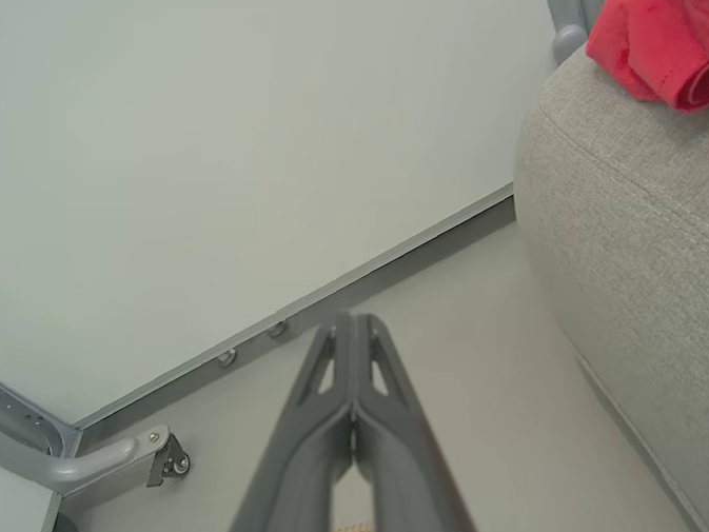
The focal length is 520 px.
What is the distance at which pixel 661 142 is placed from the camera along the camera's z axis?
270mm

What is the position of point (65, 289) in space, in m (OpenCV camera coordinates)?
(-0.411, 0.033, 0.713)

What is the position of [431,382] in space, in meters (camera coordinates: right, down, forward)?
(0.098, 0.150, 0.658)

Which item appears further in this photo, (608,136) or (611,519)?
(611,519)

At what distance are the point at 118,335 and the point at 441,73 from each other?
595mm

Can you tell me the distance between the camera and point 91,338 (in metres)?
0.770

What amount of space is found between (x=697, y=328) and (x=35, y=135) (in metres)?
0.663

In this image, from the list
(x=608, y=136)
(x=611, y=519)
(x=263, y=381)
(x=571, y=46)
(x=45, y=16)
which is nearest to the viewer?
(x=608, y=136)

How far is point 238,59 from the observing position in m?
0.584

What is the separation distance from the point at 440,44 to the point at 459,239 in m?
0.309

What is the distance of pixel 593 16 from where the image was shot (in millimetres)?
616

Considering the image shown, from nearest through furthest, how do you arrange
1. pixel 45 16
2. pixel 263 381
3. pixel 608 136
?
pixel 608 136 → pixel 45 16 → pixel 263 381

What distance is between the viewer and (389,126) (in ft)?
2.156

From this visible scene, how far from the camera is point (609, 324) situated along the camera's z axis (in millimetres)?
313

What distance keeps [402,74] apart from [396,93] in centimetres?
2.3

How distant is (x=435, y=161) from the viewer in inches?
27.35

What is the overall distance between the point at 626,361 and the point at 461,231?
0.534 metres

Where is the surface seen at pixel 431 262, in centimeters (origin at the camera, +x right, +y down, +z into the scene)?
(12.1, -0.4, 81.9)

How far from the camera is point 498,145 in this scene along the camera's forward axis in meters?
0.697

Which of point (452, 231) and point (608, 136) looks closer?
point (608, 136)

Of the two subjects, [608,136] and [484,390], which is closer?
[608,136]

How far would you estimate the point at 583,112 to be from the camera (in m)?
0.329

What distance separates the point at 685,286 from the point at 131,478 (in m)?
0.839
